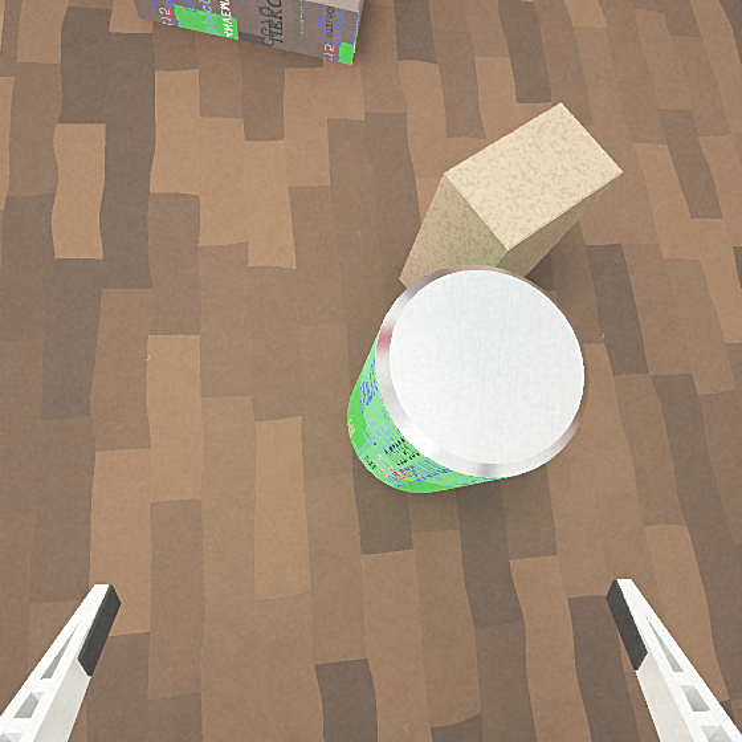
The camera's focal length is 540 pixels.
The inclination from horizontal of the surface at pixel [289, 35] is 90°.
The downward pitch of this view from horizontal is 73°.
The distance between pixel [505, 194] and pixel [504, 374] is 78 mm.
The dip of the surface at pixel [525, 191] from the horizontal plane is 0°.
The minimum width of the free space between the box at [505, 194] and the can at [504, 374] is 14 mm.
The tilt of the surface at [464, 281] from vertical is 90°.
